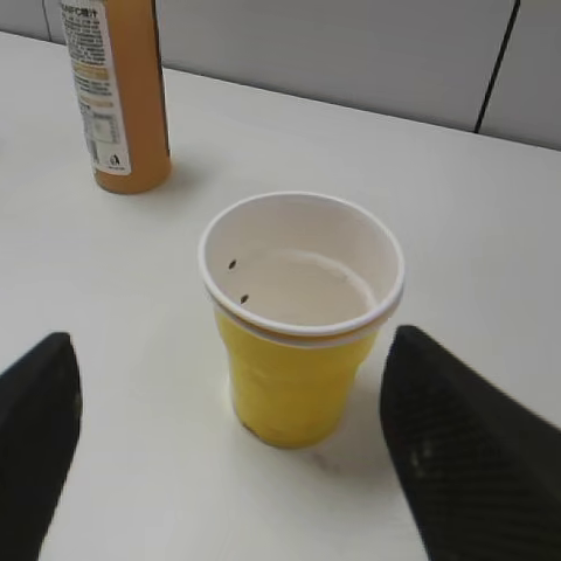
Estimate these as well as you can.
Length of the paper cup (longest side)? Give it in millimetres.
92 millimeters

The paper cup width? Give it in millimetres.
61 millimeters

Which of these two is further from the camera: the paper cup, the orange juice bottle?
The orange juice bottle

